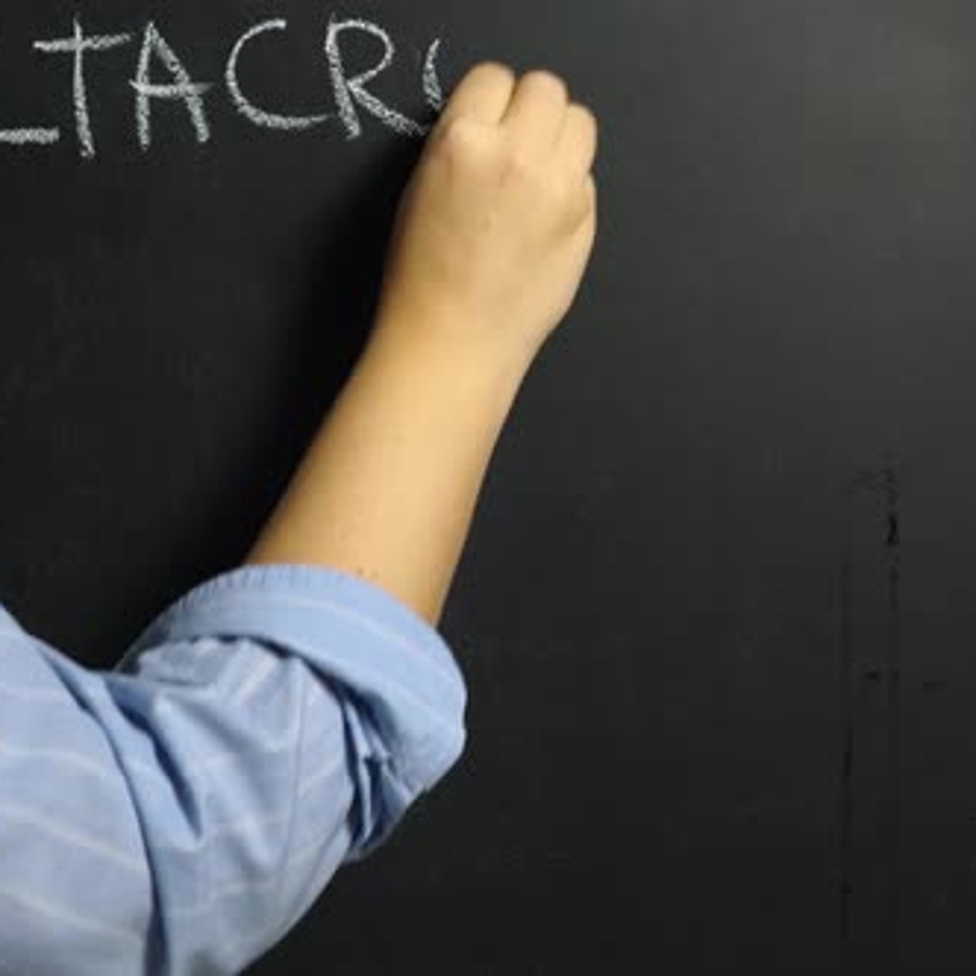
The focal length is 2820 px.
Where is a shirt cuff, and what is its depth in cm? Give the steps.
Pixel: (339, 654)
Edge pixels: (204, 583), (463, 718)
Span in pixels = sqrt((463 - 204)**2 + (718 - 583)**2) = 292 px
Physical span ~ 12.5 cm
Depth = focal length * physical span / span in pixels = 2820 * 12.5 / 292 = 120.7 cm
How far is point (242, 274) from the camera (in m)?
1.549
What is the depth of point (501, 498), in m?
1.572
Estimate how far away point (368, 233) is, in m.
1.535
